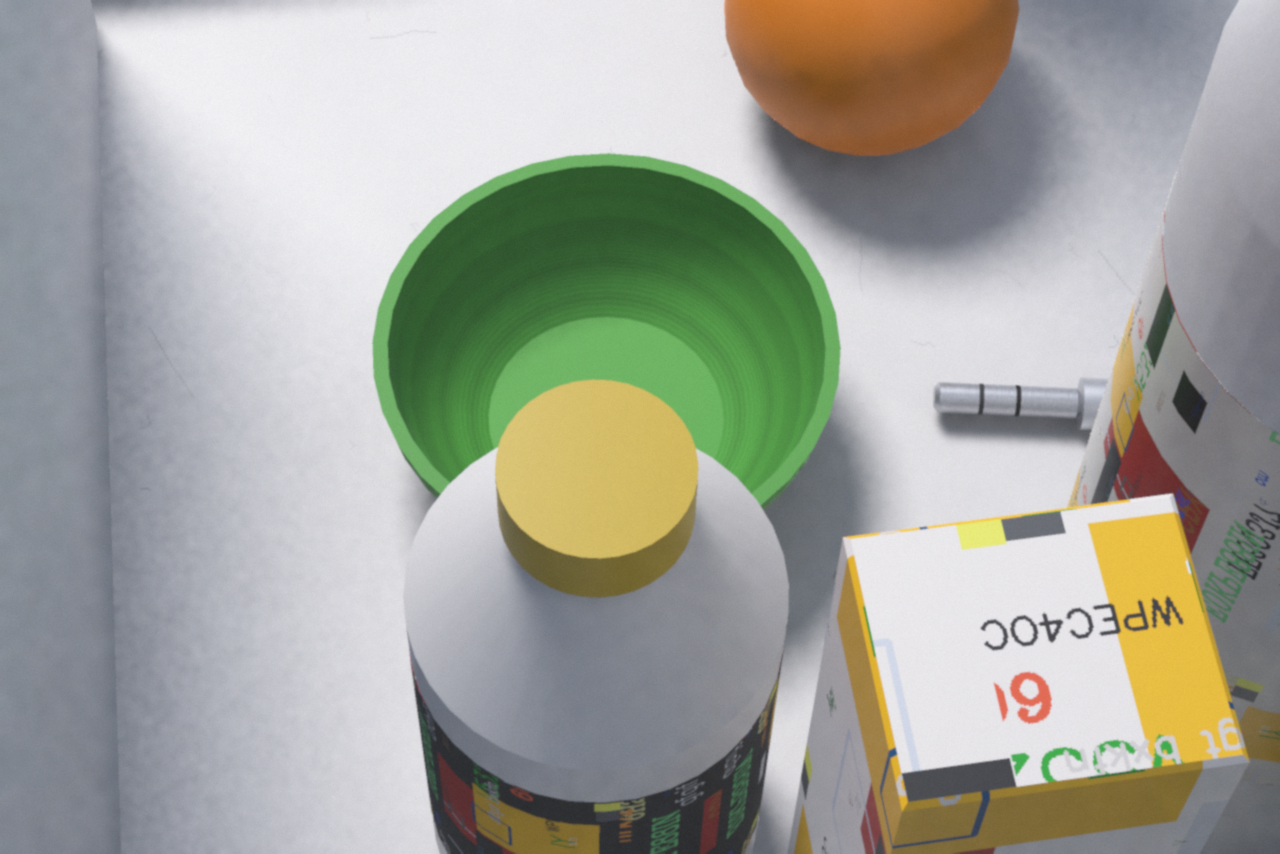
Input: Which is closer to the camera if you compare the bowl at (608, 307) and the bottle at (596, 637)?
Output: bottle
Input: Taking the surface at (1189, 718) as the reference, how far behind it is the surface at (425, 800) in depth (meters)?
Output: 0.183
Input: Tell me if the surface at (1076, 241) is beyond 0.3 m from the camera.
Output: Yes
